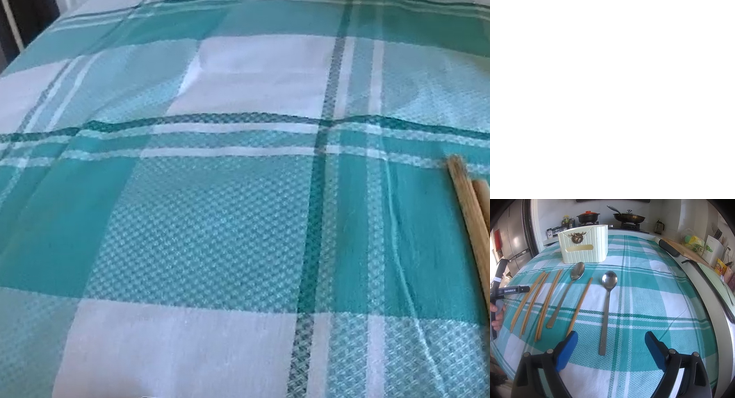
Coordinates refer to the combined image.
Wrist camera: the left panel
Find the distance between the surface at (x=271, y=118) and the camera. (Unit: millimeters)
About 195 mm from the camera.

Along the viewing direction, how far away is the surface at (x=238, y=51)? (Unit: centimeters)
24.4 cm.

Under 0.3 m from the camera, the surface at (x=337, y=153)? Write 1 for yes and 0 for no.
1

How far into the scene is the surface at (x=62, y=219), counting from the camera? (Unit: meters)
About 0.172 m.

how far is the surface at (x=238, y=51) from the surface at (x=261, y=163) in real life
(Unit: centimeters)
Around 10.1 cm, point to point.

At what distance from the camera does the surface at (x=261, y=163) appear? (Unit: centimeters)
17.4 cm from the camera.

